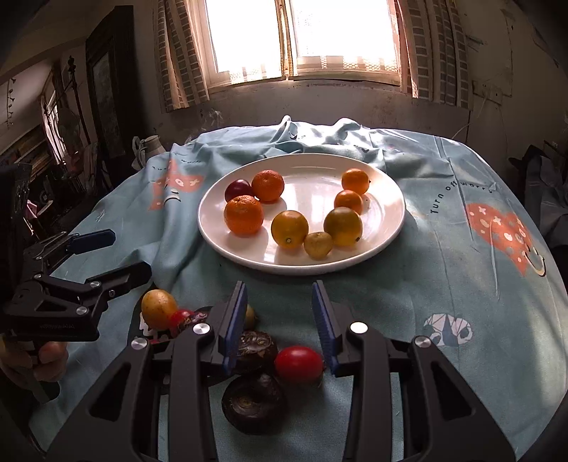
<question>I want to know how far the small yellow fruit @ (318, 245) is from the camera.
A: 87 cm
B: 41 cm
C: 20 cm</question>
<answer>C</answer>
<question>Does point (269, 186) lie farther from the camera than point (216, 94)?
A: No
B: Yes</question>
<answer>A</answer>
<question>Can you tell how far the white plate @ (312, 185) is from the camera?
A: 32 cm
B: 67 cm
C: 141 cm
D: 297 cm</question>
<answer>A</answer>
<question>Give me the depth of point (218, 358).
A: 14 cm
B: 7 cm</question>
<answer>B</answer>
